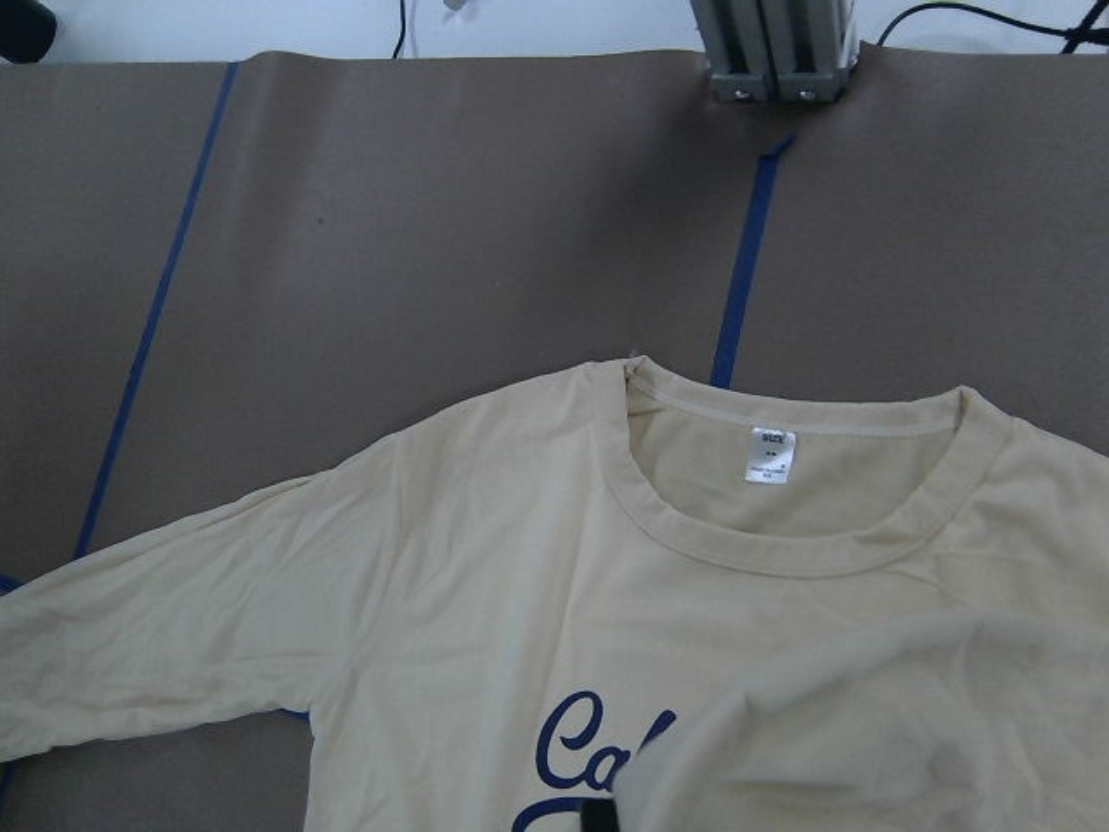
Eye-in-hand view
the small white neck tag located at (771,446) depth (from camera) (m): 0.381
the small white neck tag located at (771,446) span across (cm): 2.1
